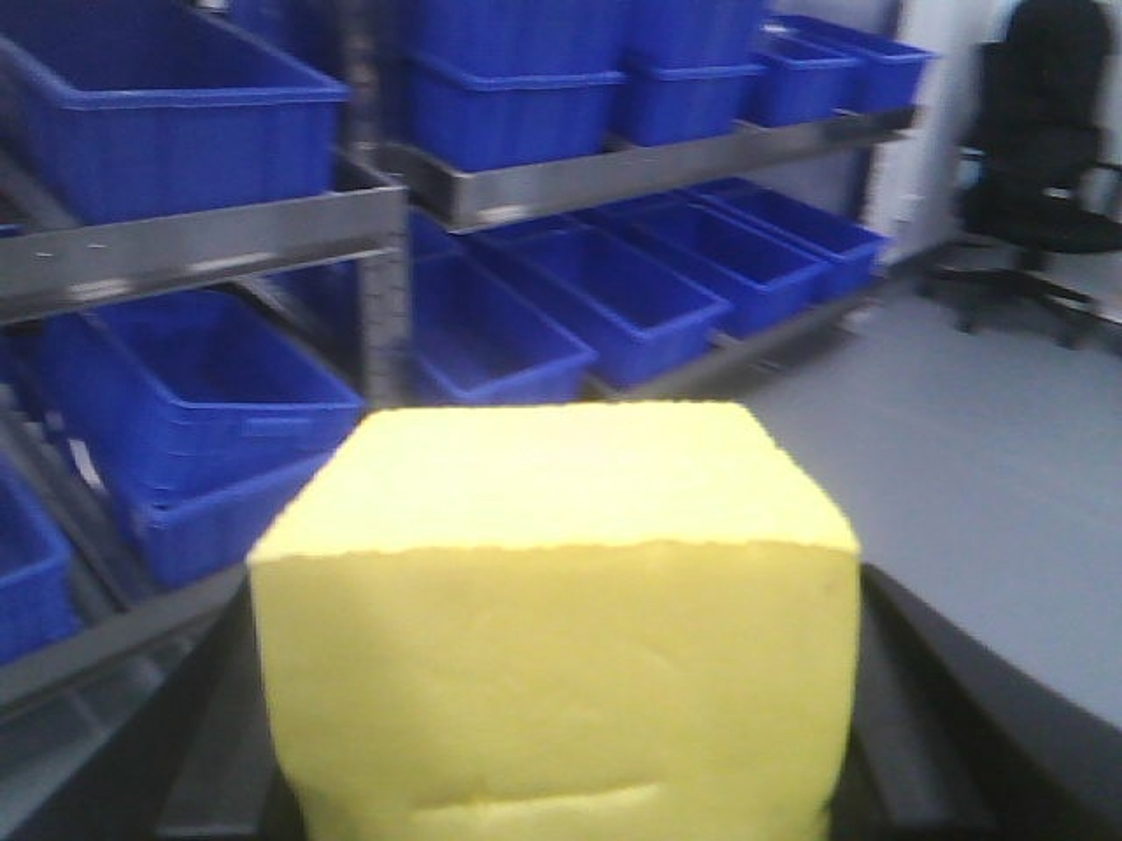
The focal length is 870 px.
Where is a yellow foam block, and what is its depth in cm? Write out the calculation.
Pixel: (556, 614)
Opposite edges: (255, 621), (859, 621)
Size in the image = 859 - 255 = 604 px
Physical size ≈ 5.9 cm
Depth = focal length × physical size / size in the image = 870 × 5.9 / 604 = 8.5 cm
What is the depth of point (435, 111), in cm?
147.1
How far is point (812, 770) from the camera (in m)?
0.088
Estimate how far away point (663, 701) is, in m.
0.086
